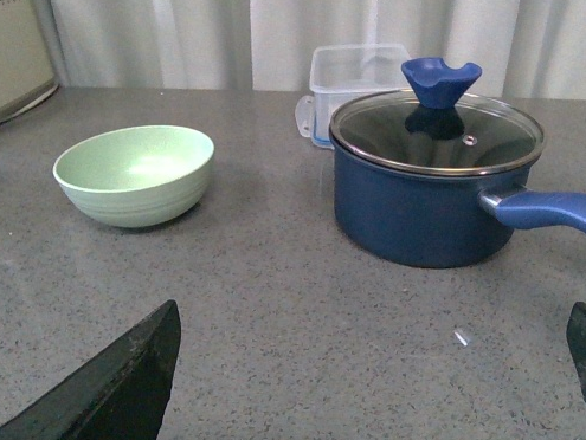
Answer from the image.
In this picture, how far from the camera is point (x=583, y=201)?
about 26.5 centimeters
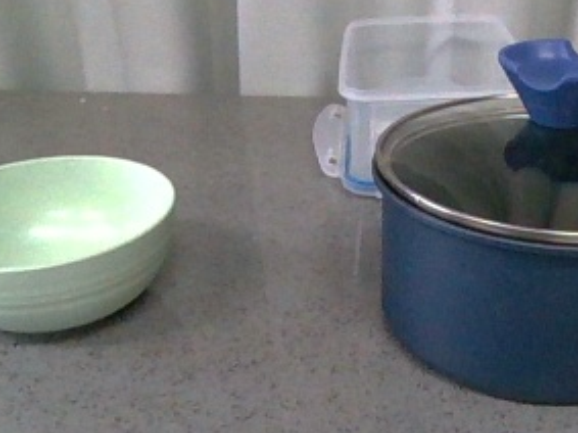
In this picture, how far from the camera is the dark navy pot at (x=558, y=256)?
about 31.4 centimeters
